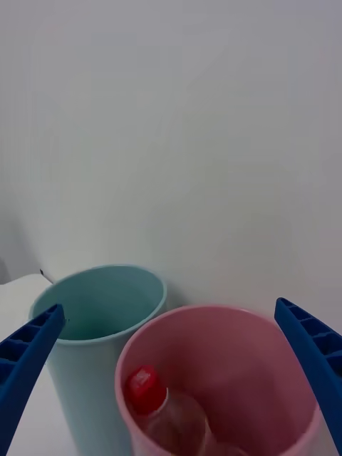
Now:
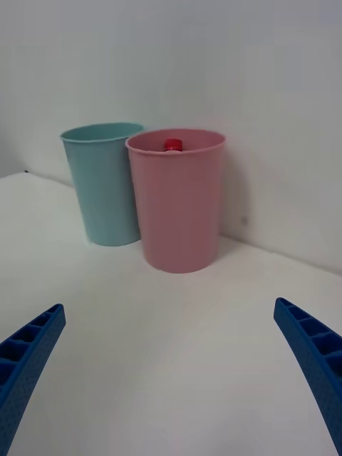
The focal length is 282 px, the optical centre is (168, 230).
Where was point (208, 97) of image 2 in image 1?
[276, 272]
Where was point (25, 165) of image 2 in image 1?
[40, 264]
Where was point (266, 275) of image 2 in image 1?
out of view
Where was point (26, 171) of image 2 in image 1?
[41, 271]
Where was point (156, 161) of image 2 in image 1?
out of view
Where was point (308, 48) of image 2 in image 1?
out of view
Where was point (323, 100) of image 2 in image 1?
out of view
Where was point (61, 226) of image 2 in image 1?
[46, 398]
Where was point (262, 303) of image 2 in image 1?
out of view
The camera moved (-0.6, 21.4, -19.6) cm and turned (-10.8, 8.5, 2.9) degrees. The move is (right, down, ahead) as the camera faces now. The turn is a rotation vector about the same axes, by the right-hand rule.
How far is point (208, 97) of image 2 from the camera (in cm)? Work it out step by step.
Same point in image 1: (276, 272)
Lens distortion: small
With the camera's turn undone = (276, 272) rotated by (10.8, -8.5, -2.9) degrees = (230, 214)
Disparity in y = 214 − 97 = 117 px
Pixels from centre = 214 − 230 = -16 px
Depth = (focal length × move down − pixels from centre × move ahead) ÷ disparity = (282 × 21.4 − (-16) × (-19.6)) ÷ 117 = (6034.8 − 313.6) ÷ 117 = 5721.2 ÷ 117 = 48.9 cm
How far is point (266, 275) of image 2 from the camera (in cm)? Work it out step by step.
Same point in image 1: out of view, so can't triangulate
Depth ≈ 48.2 cm
